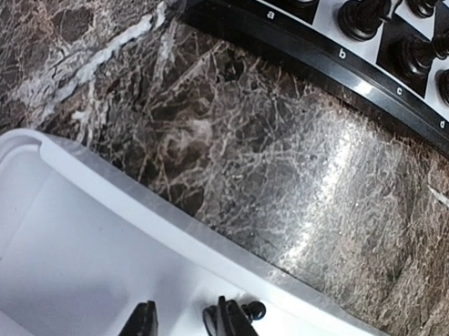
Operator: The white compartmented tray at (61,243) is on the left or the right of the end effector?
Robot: left
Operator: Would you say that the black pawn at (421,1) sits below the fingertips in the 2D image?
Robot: no
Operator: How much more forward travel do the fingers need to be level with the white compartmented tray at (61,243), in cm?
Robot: 2.3 centimeters
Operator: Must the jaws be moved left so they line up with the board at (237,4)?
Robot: no
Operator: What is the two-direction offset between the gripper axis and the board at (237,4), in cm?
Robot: 1.8 centimeters right and 9.3 centimeters up
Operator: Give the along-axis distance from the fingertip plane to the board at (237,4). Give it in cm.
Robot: 5.4 centimeters
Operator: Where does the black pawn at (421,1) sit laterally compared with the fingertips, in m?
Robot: 0.110 meters right
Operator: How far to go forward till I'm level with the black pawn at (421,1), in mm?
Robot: 62 millimeters
